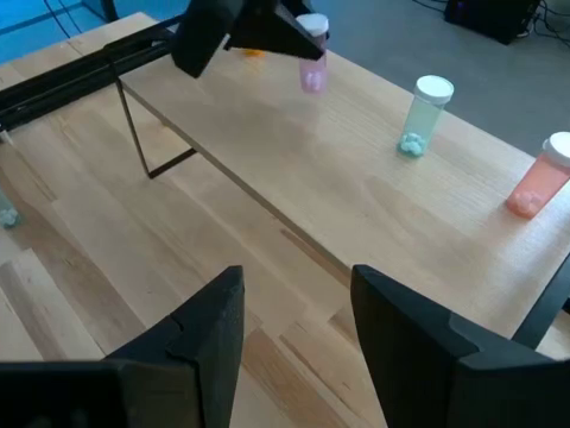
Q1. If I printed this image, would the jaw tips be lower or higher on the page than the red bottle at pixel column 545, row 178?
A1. Lower.

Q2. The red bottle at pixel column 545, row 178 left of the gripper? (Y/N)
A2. N.

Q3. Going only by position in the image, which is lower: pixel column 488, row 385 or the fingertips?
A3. Pixel column 488, row 385.

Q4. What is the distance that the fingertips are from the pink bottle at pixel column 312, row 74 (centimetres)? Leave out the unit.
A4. 28.3

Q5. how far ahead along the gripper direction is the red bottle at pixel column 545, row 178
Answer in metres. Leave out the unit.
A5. 0.156

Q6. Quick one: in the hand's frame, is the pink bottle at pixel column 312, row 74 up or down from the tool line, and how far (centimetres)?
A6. 5.1 up

